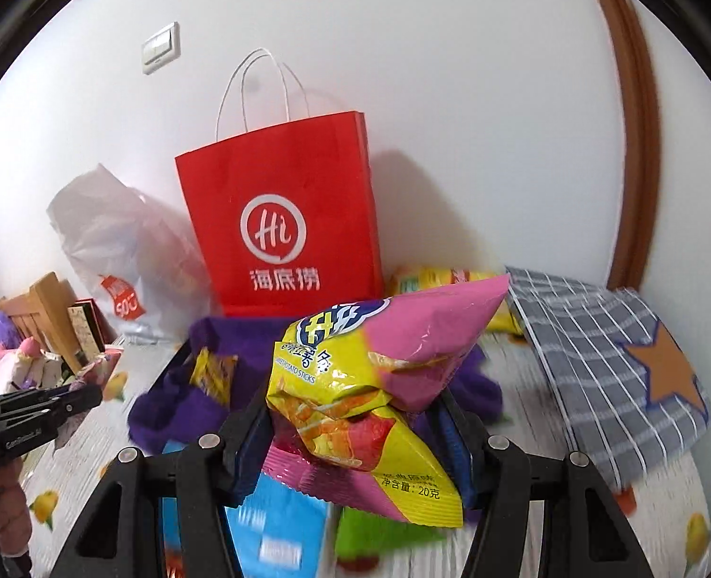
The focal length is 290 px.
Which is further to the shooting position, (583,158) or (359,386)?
(583,158)

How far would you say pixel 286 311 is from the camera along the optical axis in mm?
373

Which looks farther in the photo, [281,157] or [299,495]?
[281,157]

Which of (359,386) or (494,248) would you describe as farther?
(494,248)

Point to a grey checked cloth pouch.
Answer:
[609,367]

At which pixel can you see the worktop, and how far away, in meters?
[529,381], 0.274 meters

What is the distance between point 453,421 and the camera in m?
0.083

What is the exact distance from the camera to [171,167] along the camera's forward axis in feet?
1.342

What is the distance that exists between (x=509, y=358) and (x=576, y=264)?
265 mm

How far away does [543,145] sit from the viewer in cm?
33.5

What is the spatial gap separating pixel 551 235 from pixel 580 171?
125 millimetres

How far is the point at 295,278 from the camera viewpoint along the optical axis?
1.134ft

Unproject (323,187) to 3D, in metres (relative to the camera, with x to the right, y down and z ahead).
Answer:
(-0.033, -0.104, 0.285)

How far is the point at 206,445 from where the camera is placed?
67 millimetres

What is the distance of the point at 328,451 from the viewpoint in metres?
0.083

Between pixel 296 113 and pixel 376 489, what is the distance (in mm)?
438

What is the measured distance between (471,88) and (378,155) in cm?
17.4

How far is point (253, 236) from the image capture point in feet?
1.074

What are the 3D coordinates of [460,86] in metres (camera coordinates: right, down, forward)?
(0.145, -0.287, 0.318)
